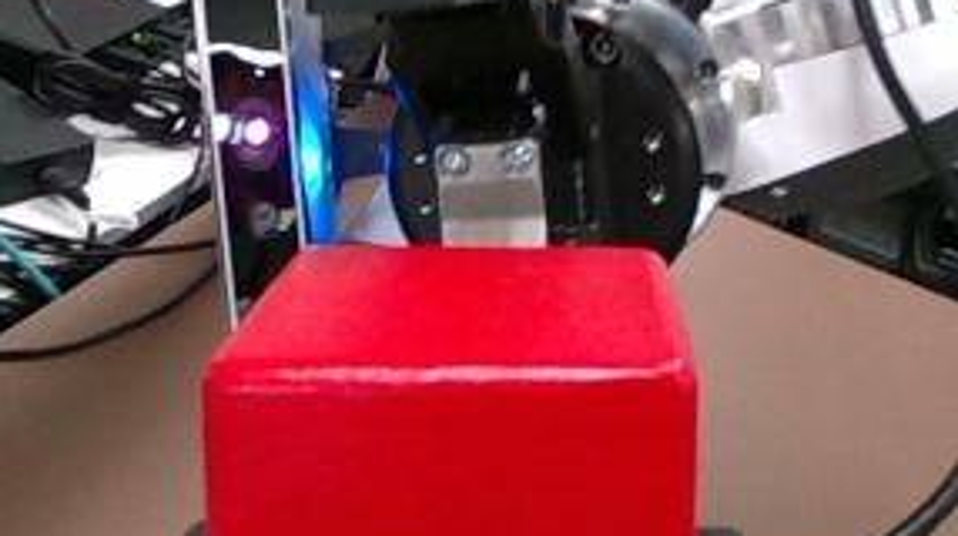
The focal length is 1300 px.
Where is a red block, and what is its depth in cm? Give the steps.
Position in the image: (447, 427)
Opposite edges: (209, 527), (691, 527)
Size in pixels = 691 - 209 = 482 px
True size ≈ 4.8 cm
Depth = focal length × true size / size in pixels = 1300 × 4.8 / 482 = 12.9 cm
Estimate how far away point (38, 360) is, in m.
0.76
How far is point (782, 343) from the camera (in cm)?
104.5
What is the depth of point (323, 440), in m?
0.13
